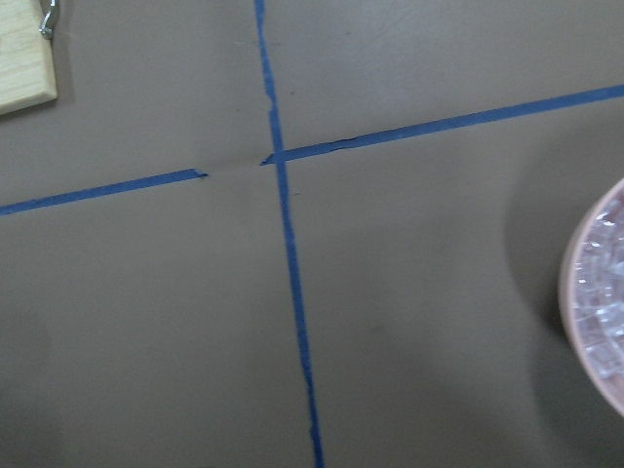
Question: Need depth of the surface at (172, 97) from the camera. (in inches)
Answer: 17.6 inches

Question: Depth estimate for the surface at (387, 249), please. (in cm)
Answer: 40.7 centimeters

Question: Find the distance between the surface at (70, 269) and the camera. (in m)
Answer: 0.461 meters

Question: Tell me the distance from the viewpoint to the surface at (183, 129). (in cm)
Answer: 44.3 centimeters

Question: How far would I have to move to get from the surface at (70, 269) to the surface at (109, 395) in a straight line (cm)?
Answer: 13.3 centimeters

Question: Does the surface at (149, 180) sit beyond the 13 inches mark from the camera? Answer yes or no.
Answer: yes

